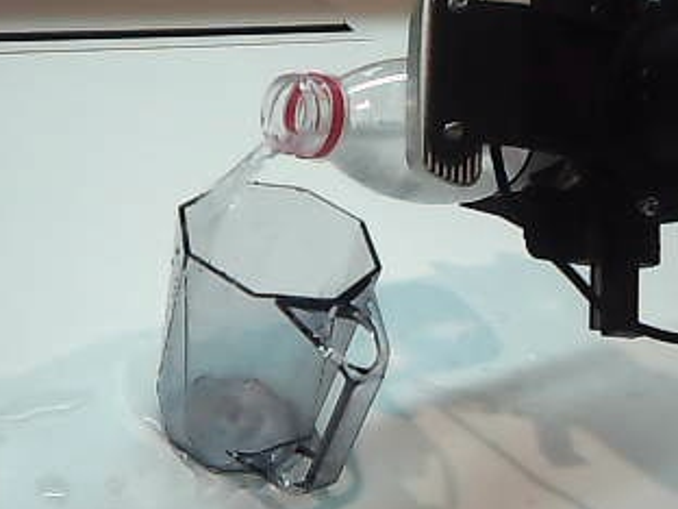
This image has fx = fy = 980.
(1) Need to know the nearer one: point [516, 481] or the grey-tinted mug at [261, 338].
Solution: grey-tinted mug at [261, 338]
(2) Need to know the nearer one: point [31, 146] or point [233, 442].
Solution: point [233, 442]
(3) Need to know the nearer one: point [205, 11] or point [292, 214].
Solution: point [292, 214]
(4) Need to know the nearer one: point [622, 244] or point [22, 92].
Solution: point [622, 244]
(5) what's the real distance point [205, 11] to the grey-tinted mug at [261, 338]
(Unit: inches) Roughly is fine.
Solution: 20
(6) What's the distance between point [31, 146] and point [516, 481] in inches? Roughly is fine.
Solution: 13
